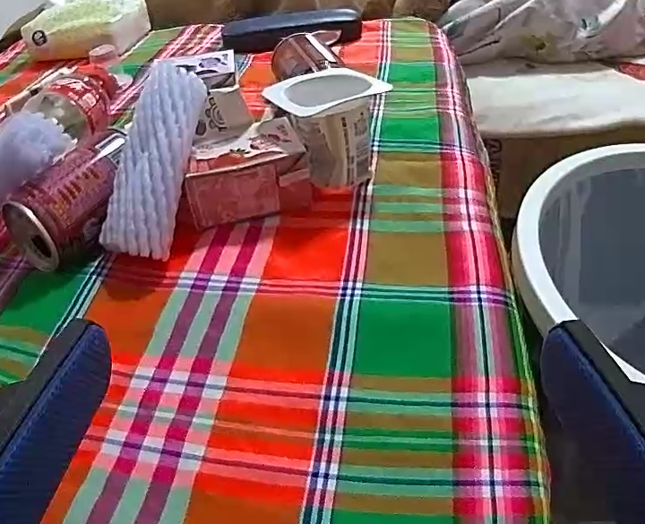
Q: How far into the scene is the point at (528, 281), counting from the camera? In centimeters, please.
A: 24.9 centimeters.
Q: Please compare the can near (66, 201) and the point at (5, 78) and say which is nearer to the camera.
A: The can near (66, 201).
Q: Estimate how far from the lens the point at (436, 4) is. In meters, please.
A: 0.677 meters.
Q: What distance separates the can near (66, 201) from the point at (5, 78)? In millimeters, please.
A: 399 millimeters.
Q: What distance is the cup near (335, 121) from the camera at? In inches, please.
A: 11.7 inches.
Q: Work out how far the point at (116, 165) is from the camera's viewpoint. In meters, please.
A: 0.292 meters.
